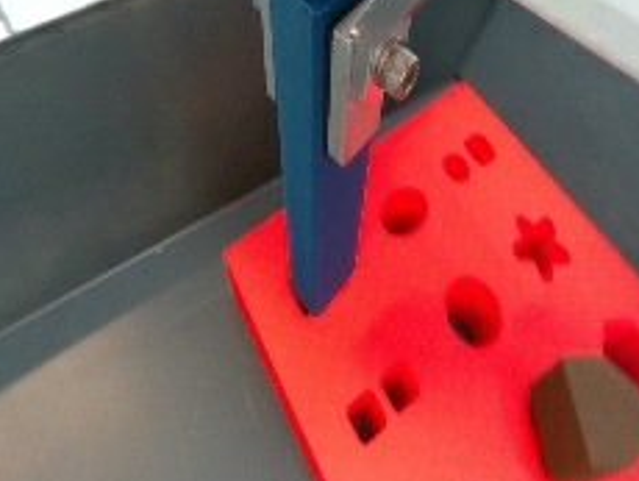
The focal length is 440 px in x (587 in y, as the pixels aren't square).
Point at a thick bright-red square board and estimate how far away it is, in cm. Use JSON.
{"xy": [407, 415], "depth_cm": 25.2}
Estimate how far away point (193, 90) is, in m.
0.315
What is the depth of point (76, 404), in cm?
30.3
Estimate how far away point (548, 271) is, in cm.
29.8
